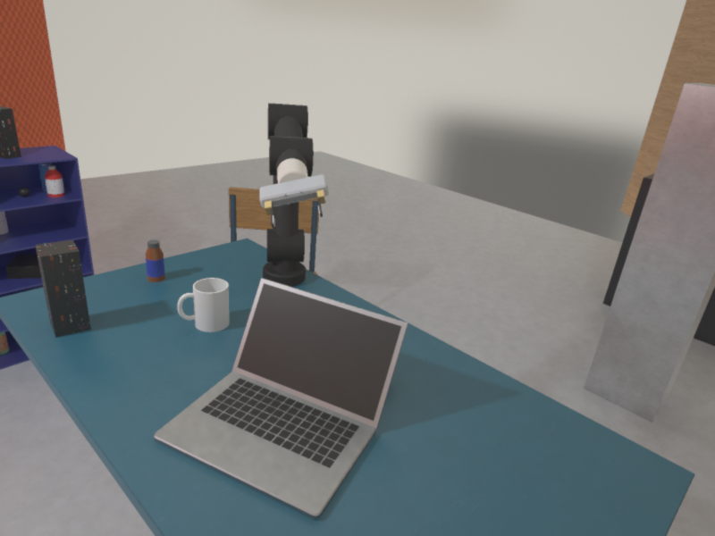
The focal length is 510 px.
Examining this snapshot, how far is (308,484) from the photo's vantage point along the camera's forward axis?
0.780m

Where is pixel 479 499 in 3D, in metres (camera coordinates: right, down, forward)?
(0.192, 0.364, 0.796)

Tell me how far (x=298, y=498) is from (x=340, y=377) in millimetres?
242

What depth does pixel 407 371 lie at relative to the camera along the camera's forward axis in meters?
1.092

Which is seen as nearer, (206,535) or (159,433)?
(206,535)

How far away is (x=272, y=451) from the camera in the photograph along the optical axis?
0.835 metres

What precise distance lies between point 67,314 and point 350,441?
67.9 cm

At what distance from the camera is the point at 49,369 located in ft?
3.267

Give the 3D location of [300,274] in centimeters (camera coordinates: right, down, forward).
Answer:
(-15.8, 1.9, 141.0)

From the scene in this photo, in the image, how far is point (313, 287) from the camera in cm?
141.6

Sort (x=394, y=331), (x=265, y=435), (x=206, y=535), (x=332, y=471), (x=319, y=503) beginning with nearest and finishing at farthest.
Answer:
(x=206, y=535)
(x=319, y=503)
(x=332, y=471)
(x=265, y=435)
(x=394, y=331)

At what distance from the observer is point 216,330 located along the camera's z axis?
1.169 metres

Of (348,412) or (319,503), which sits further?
(348,412)

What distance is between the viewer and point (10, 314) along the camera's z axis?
1160 mm

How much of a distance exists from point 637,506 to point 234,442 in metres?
0.660

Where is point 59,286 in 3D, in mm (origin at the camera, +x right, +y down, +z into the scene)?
(-622, 38, 1058)

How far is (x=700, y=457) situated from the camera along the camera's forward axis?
7.196ft

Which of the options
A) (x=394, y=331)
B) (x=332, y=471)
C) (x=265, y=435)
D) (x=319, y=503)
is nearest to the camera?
(x=319, y=503)

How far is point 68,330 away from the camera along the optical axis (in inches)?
43.47

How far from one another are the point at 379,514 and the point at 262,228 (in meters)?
1.804

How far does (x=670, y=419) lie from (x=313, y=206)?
1973 millimetres

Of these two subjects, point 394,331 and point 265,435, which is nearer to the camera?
point 265,435

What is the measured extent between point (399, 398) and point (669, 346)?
179.9cm
